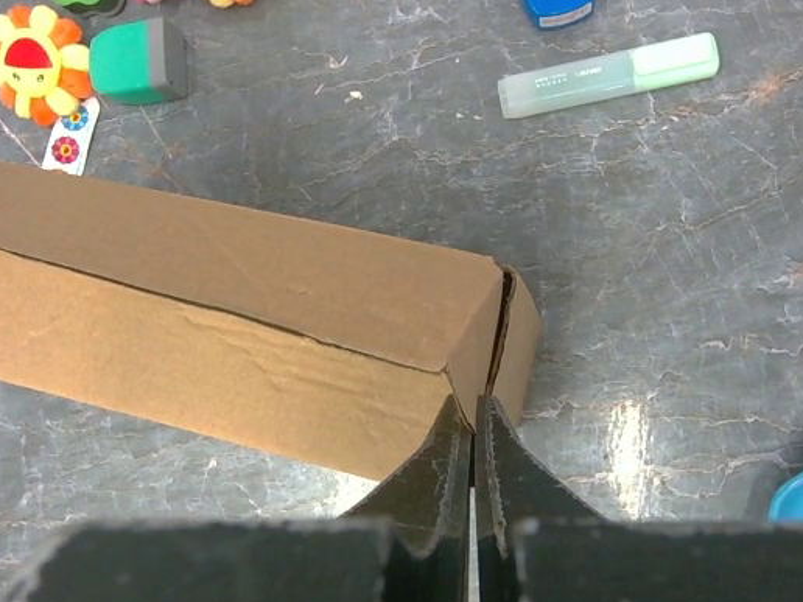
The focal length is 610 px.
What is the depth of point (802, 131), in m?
0.322
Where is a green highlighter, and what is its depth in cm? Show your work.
Location: (680, 59)
Edges: (500, 99), (717, 53)
Apparent span = sqrt((717 - 500)^2 + (99 - 53)^2) = 222 px
Physical span: about 11.6 cm
Depth = focal length * physical span / apparent span = 610 * 11.6 / 222 = 31.9 cm
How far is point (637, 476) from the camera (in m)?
0.323
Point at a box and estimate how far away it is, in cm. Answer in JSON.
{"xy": [307, 339], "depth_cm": 15.2}
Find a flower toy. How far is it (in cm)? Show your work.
Location: (38, 66)
Edges: (35, 8), (42, 125)
Apparent span = sqrt((42 - 35)^2 + (125 - 8)^2) = 117 px
Physical span: about 6.8 cm
Depth = focal length * physical span / apparent span = 610 * 6.8 / 117 = 35.5 cm
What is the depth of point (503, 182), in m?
0.343
